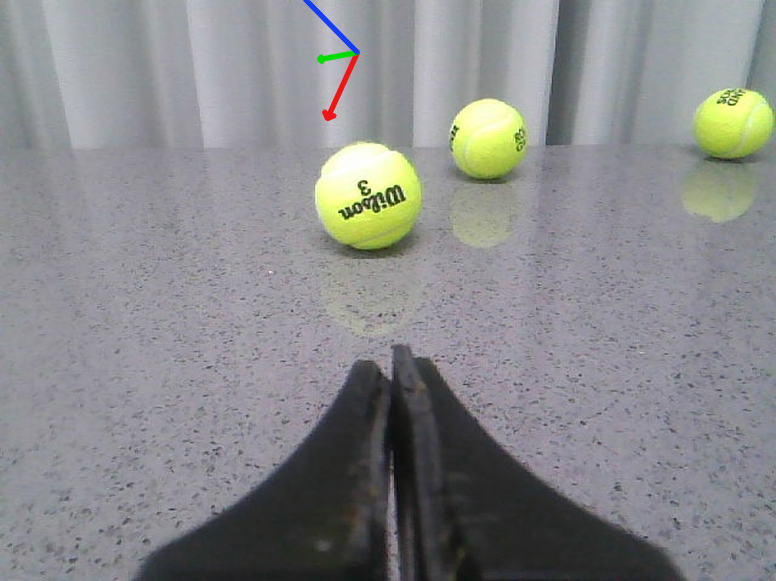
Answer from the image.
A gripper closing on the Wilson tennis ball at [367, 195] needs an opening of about 6.9 cm.
